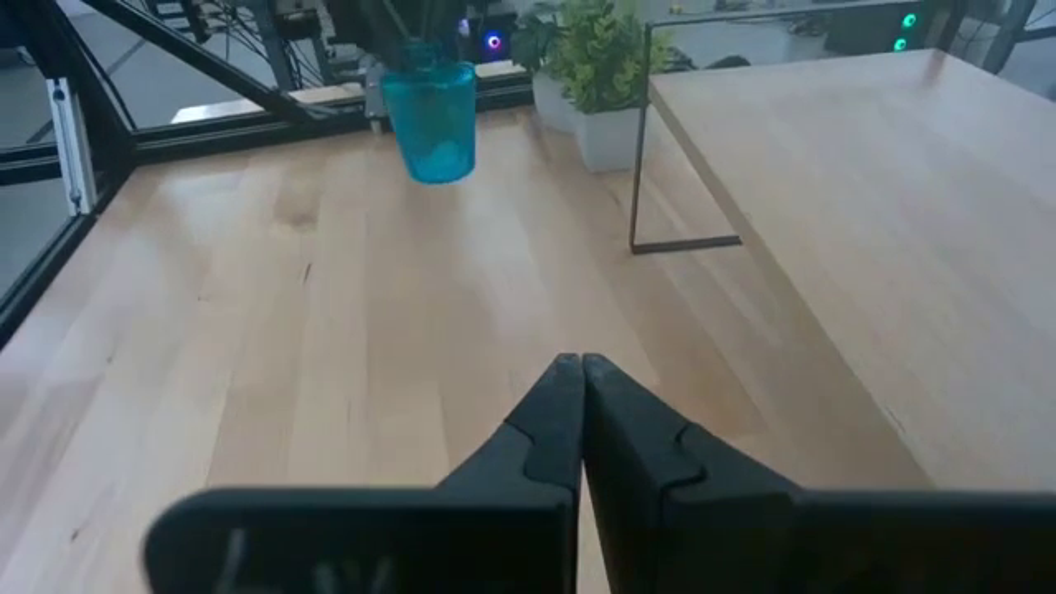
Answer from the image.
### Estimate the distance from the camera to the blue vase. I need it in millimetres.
375 millimetres

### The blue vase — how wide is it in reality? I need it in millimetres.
61 millimetres

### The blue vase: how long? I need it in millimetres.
97 millimetres

